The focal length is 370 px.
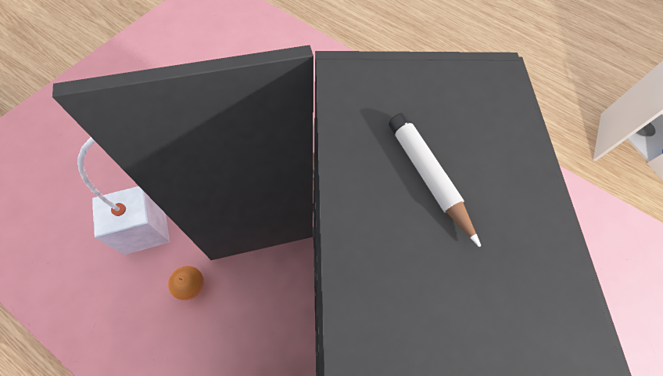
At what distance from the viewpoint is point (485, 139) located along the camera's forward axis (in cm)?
29.7

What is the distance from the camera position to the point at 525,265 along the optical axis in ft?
0.83

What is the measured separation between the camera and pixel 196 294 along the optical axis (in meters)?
0.70

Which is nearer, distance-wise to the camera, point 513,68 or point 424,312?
point 424,312

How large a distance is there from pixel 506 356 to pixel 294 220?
0.48 meters

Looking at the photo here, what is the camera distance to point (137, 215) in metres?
0.67

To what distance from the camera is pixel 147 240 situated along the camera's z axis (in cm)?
73.1

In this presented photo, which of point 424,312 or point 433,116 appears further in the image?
point 433,116

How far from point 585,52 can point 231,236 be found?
2588 mm

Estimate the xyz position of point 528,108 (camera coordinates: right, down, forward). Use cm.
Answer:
(16.6, -6.7, 31.2)

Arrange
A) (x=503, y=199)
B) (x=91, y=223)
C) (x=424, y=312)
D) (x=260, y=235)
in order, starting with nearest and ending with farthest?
(x=424, y=312), (x=503, y=199), (x=260, y=235), (x=91, y=223)

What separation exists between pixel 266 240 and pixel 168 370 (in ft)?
0.95

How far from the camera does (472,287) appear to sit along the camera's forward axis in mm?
246

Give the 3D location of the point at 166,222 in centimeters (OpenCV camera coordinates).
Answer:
(-35.0, 7.4, 78.5)

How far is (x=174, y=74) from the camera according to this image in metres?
0.31

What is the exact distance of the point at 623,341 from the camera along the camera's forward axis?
0.73 m

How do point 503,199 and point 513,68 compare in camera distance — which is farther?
point 513,68

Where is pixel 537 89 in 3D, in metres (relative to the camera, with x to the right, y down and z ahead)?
(1.202, -0.572, 2.160)

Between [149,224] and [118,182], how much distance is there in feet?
0.73

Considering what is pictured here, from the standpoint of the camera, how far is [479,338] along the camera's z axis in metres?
0.23

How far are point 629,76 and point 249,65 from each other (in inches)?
108.08

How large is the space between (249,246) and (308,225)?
0.13 meters

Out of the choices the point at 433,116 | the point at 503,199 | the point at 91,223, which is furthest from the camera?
the point at 91,223
